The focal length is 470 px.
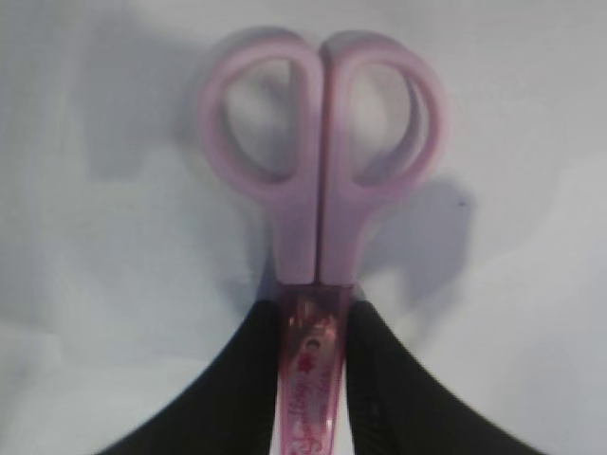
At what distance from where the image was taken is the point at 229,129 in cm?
10.0

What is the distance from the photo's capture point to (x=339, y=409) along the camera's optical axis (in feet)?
0.429

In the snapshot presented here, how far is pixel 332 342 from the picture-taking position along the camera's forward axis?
0.112 meters

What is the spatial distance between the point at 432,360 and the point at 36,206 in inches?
4.16

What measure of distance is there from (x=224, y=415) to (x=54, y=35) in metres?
0.079

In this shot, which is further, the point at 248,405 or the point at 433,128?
the point at 433,128

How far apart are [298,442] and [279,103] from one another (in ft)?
0.286

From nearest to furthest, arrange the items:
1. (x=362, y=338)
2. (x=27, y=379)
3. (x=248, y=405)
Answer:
(x=248, y=405) → (x=362, y=338) → (x=27, y=379)

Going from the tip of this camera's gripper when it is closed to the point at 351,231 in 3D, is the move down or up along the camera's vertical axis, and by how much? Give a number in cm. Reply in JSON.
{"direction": "up", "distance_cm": 2.7}

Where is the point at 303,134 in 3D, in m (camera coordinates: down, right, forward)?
(-0.017, 0.000, 0.098)

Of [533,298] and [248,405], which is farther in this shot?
[533,298]

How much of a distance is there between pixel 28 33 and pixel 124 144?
27 mm

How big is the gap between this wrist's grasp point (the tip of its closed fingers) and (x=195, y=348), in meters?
0.030

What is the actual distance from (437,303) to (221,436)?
0.073 meters

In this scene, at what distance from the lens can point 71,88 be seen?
97mm

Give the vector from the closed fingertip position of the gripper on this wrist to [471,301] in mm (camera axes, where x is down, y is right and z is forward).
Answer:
(-9, 41, 1)

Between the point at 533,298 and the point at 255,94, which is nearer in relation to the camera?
the point at 255,94

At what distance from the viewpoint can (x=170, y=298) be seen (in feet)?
0.378

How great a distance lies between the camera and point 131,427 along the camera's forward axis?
12.8 cm

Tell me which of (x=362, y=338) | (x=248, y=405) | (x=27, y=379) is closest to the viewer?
(x=248, y=405)

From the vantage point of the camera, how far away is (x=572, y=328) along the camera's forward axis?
0.126 m

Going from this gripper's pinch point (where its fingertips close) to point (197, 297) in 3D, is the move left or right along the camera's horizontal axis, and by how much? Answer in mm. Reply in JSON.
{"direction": "left", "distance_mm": 29}

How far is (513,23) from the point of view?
3.85 inches

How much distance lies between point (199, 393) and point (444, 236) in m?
0.068

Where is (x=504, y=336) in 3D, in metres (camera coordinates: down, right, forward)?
(0.033, 0.053, 0.126)

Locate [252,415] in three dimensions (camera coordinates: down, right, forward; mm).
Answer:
(33, -8, 76)

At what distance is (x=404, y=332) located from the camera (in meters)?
0.123
